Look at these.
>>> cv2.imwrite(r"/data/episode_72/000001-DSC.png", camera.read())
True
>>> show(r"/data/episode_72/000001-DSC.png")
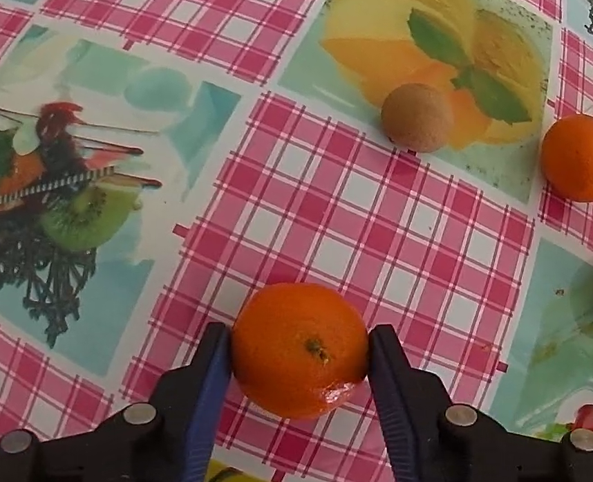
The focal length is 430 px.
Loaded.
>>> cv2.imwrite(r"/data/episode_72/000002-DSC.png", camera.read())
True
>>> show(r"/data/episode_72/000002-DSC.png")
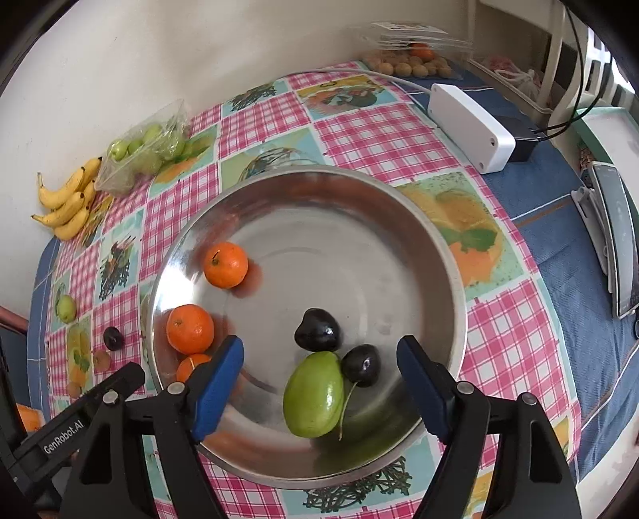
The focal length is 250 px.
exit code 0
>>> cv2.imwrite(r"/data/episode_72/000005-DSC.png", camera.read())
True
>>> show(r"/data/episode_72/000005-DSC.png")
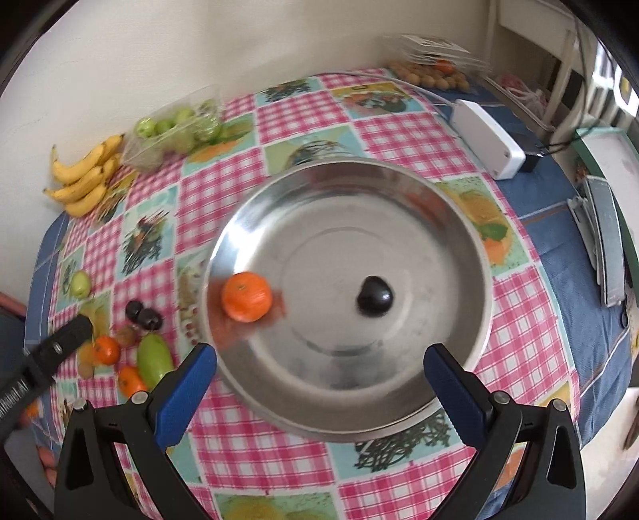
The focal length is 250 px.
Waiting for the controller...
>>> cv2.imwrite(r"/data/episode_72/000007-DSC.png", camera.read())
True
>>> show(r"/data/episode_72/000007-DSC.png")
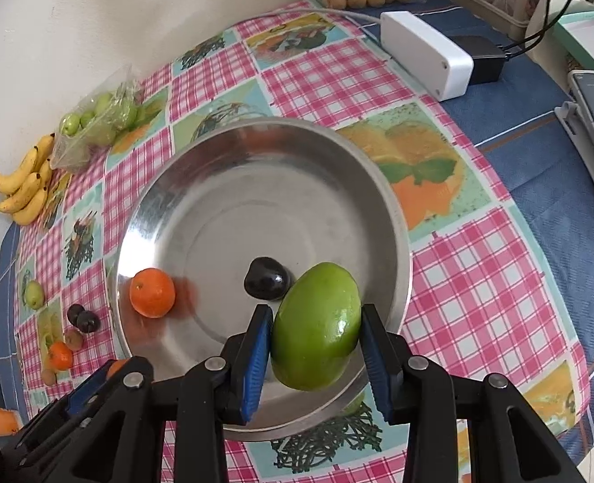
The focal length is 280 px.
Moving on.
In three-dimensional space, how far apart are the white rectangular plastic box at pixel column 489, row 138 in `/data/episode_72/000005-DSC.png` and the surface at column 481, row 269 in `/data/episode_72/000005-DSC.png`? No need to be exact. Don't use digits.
one hundred seventy-nine millimetres

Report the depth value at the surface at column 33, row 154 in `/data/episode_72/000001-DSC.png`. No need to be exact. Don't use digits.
one hundred forty-two millimetres

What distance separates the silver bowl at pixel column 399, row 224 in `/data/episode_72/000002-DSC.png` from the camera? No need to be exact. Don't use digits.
one hundred sixty-five millimetres

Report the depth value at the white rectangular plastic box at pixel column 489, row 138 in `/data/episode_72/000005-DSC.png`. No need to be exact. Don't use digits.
two hundred two millimetres

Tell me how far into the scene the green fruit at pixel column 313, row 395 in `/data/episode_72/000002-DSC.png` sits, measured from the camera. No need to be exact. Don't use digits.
one hundred twenty-seven millimetres

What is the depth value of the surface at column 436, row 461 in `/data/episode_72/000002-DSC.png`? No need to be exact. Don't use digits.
one hundred eighteen millimetres

